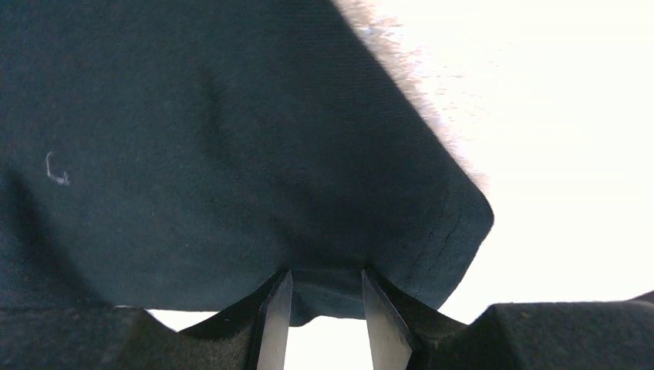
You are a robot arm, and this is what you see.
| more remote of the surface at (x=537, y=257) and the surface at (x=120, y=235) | The surface at (x=537, y=257). |
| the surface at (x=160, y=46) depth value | 8.3 cm. |
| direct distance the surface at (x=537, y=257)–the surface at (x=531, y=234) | 1.8 cm. |
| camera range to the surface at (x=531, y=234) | 13.6 cm. |
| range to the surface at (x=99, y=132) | 9.9 cm. |
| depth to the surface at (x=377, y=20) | 8.1 cm. |
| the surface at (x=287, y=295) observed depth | 12.2 cm. |
